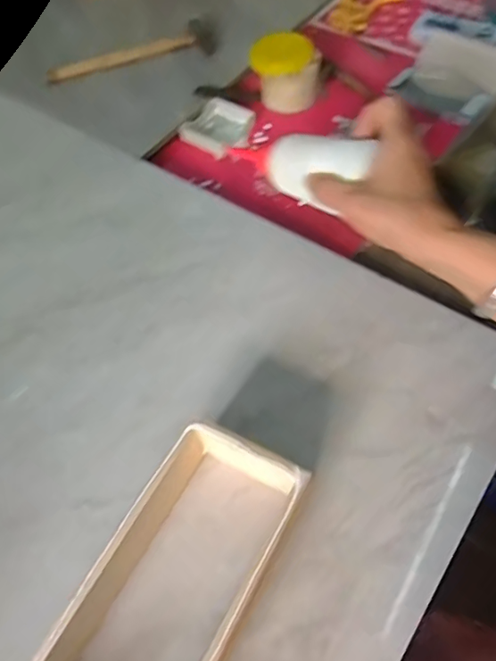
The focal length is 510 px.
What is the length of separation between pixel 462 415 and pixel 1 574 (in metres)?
0.392

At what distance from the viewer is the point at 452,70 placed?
2.239ft

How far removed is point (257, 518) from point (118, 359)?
201 millimetres

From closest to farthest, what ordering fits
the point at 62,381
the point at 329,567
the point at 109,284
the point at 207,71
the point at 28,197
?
the point at 329,567, the point at 62,381, the point at 109,284, the point at 28,197, the point at 207,71

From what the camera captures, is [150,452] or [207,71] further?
[207,71]

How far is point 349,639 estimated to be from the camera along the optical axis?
0.347 meters

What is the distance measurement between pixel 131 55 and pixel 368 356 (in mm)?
600

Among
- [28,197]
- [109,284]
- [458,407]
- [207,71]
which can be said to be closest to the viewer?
[458,407]

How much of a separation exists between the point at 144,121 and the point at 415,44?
1.350 feet

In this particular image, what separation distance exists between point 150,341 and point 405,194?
0.881ft

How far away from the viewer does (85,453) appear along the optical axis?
44.4 centimetres

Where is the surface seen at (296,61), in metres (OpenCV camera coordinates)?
(0.064, -0.353, 0.665)

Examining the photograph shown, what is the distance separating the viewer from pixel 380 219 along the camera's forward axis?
0.386 m

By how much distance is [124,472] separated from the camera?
16.96 inches

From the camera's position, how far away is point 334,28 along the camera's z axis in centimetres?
78.5

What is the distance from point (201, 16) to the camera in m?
0.752

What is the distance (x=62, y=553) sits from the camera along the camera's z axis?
0.399m

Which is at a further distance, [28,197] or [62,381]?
[28,197]

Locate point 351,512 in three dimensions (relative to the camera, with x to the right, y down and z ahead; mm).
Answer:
(80, 141, 389)

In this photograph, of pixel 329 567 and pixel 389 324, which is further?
pixel 389 324

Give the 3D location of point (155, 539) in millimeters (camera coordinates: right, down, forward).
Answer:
(-72, 163, 395)

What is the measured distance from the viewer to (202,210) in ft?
1.886

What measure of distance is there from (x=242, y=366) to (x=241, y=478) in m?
0.105
